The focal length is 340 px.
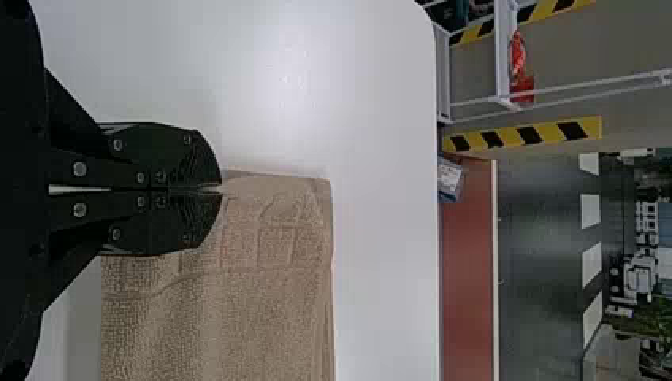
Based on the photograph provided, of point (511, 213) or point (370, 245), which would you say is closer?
point (370, 245)

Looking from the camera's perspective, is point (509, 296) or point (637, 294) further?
point (637, 294)

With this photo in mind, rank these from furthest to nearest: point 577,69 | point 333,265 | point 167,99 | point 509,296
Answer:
point 509,296
point 577,69
point 333,265
point 167,99

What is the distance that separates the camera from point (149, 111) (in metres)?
0.206

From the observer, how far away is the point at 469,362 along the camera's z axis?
2435mm

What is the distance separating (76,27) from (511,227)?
131.92 inches

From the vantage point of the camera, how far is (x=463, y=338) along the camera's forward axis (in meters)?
2.373

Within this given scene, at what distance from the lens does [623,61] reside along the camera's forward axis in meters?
1.492

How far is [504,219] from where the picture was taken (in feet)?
9.648

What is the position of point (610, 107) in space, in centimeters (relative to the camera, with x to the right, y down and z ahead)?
(122.8, -36.6, 151.8)

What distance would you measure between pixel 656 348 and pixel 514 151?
7.660 meters

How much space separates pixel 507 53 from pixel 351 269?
1685mm

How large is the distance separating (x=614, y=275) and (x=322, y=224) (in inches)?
371.84

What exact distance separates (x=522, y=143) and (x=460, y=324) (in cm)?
128.6

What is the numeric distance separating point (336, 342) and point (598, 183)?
806.2cm

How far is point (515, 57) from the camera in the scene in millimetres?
1594

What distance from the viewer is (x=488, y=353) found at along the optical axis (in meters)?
2.665

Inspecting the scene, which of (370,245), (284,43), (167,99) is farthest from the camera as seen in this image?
(370,245)

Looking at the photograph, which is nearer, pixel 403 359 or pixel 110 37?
pixel 110 37

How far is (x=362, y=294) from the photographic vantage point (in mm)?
334

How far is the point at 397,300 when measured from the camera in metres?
0.373

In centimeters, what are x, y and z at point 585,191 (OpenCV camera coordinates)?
(413.4, 3.8, 563.6)

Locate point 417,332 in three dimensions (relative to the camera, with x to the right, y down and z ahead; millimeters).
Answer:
(95, 167, 397)
